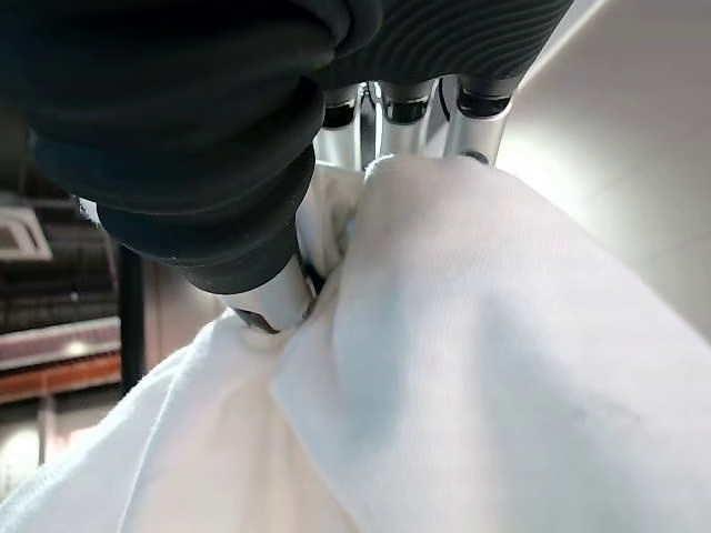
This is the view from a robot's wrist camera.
Query: At what distance from the camera does the spot at pixel (648, 506) appear? Give it in mm. Tell me briefly.
Result: I'd say 71 mm.
Query: What's the z-distance of the spot at pixel (569, 473) from the camera? Give it in mm. Tell me briefly.
Result: Roughly 77 mm.
Query: How far do you reckon the spot at pixel (329, 288) is from the spot at pixel (444, 56)? Give it in mm. Tell me briefly.
Result: Just about 62 mm.
Query: Can you tell how far the spot at pixel (189, 96) is from the camera? Give it in mm. Tell me briefly.
Result: The depth is 42 mm.
